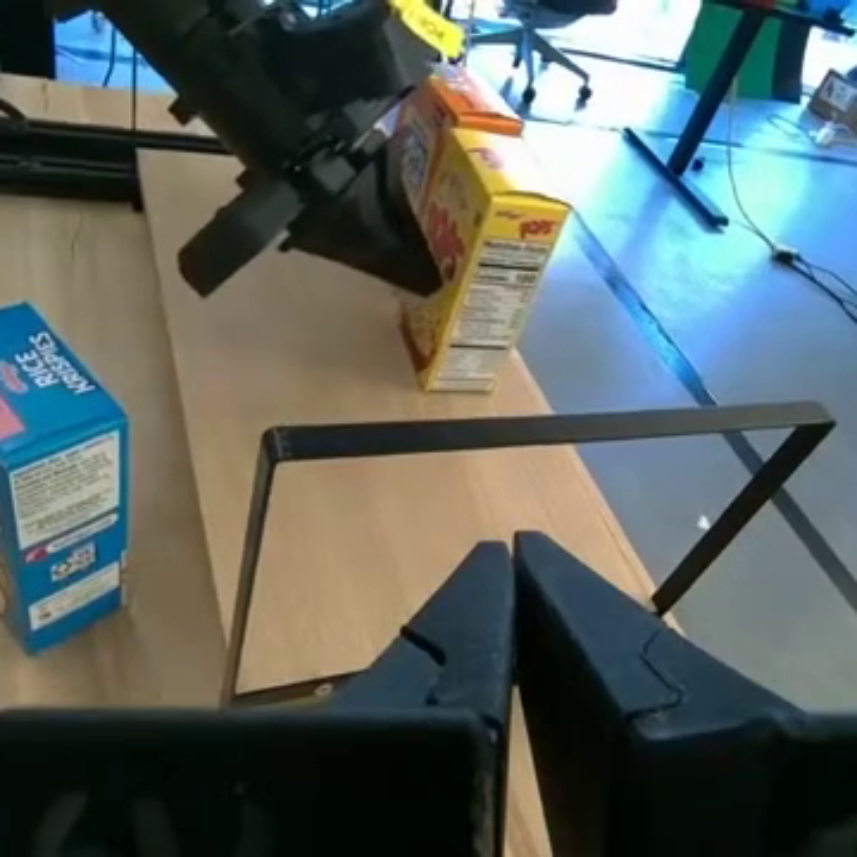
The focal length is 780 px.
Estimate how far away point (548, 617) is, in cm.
8.1
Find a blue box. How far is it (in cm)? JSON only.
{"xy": [24, 420], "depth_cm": 24.6}
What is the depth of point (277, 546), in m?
0.332
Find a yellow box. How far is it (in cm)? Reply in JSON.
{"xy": [493, 217], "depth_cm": 35.3}
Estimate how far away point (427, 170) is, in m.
0.433
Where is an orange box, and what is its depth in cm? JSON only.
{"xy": [453, 103], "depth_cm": 41.5}
